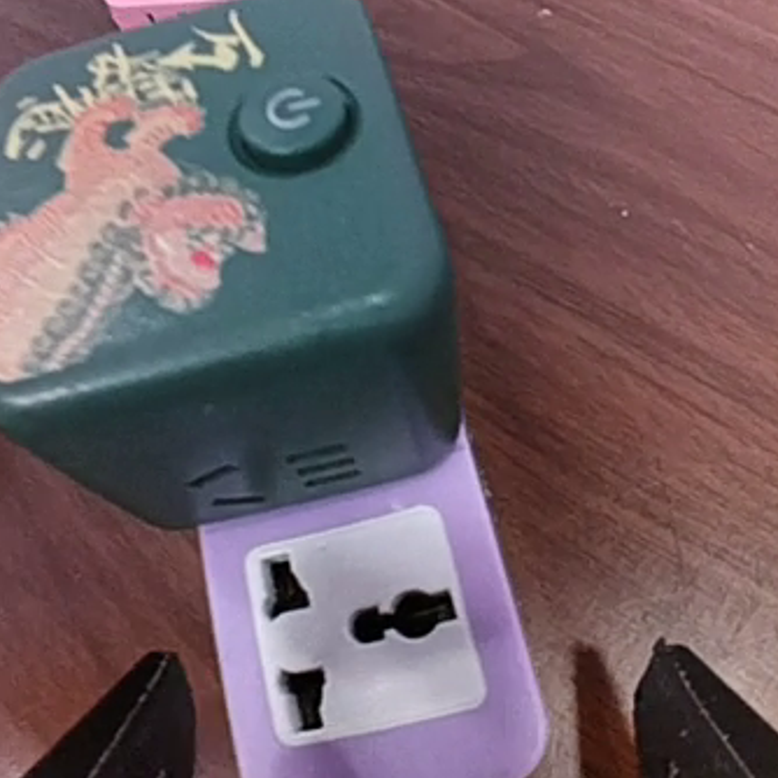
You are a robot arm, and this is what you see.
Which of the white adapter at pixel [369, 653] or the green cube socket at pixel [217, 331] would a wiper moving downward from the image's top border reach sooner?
The green cube socket
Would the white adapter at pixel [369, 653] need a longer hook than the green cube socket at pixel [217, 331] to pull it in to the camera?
Yes
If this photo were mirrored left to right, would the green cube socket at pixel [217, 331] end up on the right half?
Yes
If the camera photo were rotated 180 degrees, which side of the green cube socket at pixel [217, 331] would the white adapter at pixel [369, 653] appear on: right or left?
Left
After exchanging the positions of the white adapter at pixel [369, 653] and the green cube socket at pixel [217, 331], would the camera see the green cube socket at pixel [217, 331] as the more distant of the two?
Yes
